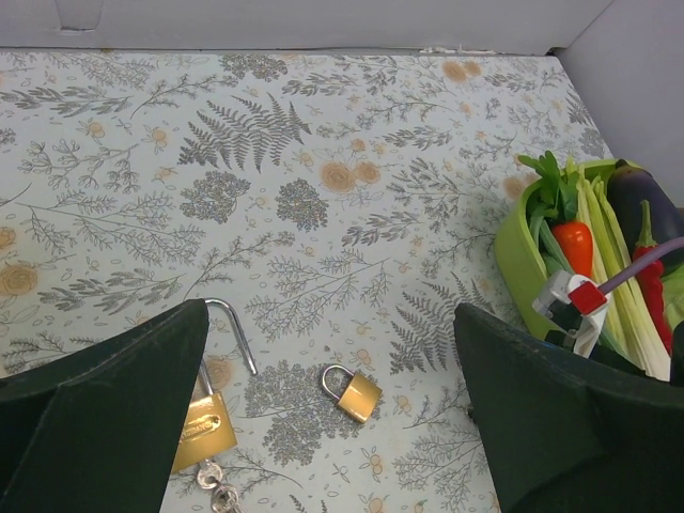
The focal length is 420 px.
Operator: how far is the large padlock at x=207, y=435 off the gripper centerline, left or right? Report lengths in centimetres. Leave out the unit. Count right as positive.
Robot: -9.8
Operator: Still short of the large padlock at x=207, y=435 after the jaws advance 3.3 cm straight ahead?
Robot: no
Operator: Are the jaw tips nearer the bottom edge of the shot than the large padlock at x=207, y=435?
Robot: no
